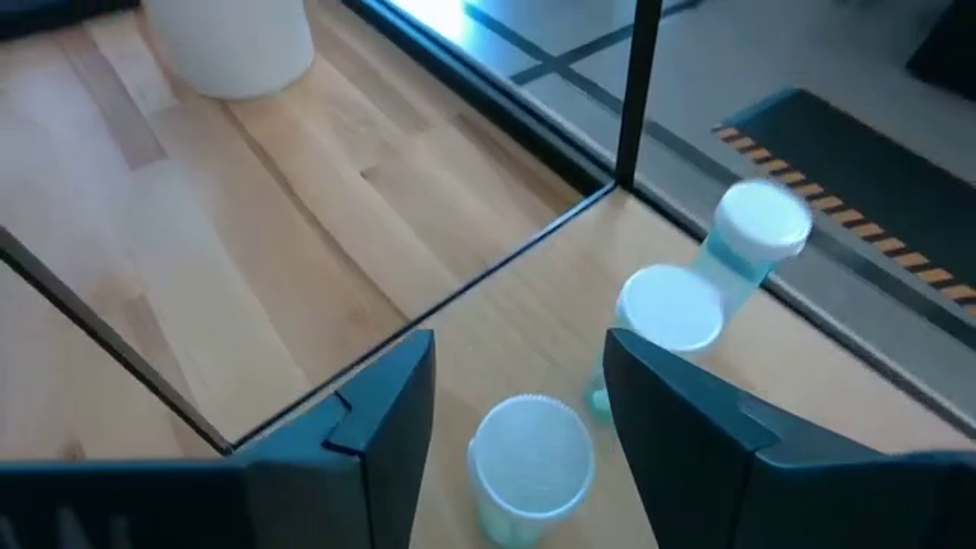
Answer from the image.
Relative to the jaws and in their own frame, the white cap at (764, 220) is 2.9 in right, 0.7 in up and 2.0 in forward.
